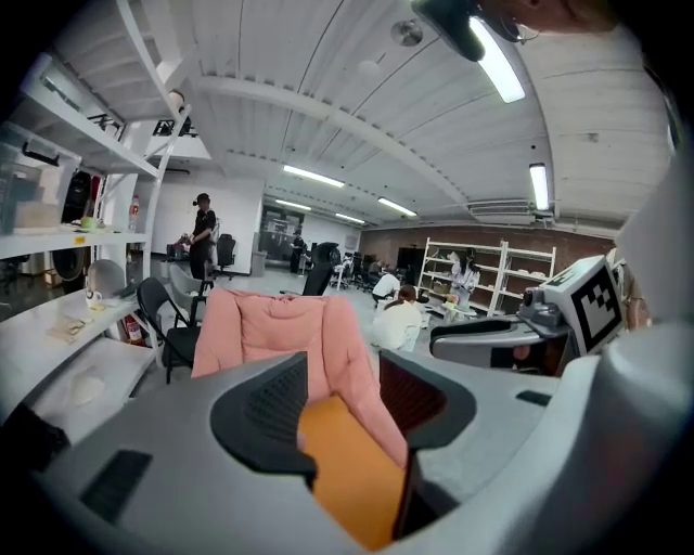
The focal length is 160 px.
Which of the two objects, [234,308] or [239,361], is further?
[234,308]

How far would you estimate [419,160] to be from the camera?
7.192 feet

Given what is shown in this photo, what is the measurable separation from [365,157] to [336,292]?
336.7 centimetres

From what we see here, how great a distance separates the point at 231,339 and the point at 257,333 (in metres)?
0.105

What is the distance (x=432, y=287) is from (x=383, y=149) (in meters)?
3.517

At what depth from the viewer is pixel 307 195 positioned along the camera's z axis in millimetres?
4827

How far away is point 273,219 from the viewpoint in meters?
4.899

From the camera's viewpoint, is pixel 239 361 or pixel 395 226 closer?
pixel 239 361

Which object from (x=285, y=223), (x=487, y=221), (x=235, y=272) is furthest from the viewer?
(x=285, y=223)

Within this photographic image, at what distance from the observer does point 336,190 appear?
4.225 meters

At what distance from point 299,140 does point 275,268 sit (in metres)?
4.003

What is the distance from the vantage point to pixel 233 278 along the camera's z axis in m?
3.862

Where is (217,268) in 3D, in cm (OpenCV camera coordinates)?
(-342.6, -15.3, 373.7)

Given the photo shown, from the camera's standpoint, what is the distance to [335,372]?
0.636 meters

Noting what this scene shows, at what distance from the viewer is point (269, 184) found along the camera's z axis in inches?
170.43

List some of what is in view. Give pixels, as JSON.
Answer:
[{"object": "cushion", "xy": [348, 465]}]

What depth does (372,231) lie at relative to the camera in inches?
234.19

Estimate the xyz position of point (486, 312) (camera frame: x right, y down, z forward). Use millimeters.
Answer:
(2995, 825, 2780)
